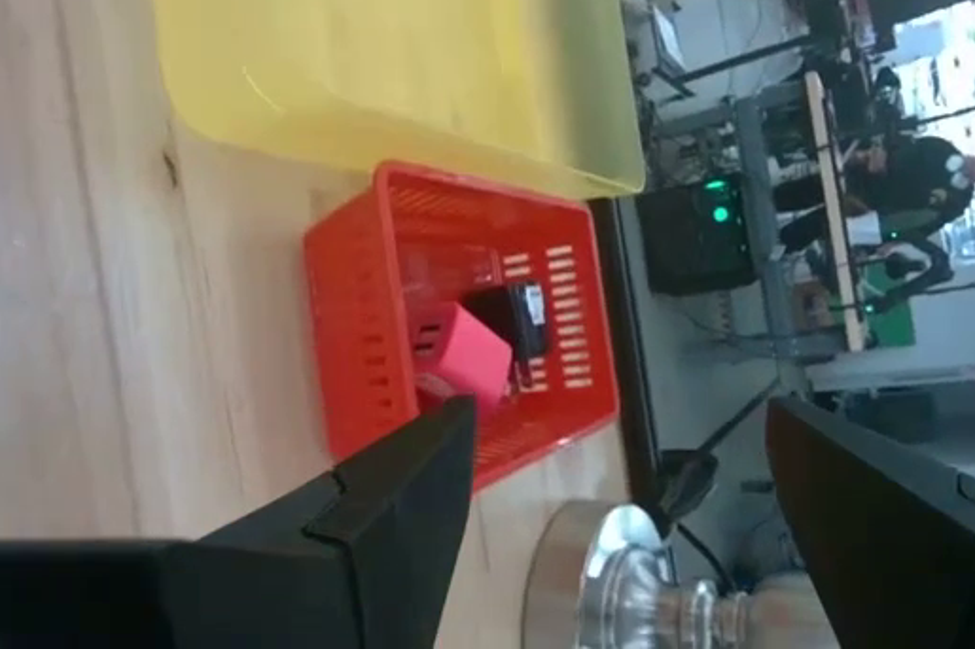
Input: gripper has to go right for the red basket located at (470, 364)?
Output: No.
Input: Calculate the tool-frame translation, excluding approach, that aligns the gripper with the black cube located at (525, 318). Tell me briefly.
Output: You'd move 0.031 m left and 0.053 m down.
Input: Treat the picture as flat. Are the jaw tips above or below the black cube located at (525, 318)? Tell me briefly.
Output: In the picture, the jaw tips are below the black cube located at (525, 318).
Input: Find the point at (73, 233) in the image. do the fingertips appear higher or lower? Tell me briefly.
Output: The fingertips are lower in the image.
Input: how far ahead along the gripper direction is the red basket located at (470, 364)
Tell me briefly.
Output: Approx. 0.134 m.
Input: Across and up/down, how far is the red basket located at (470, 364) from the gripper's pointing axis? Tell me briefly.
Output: Go 0.051 m left and 0.054 m down.
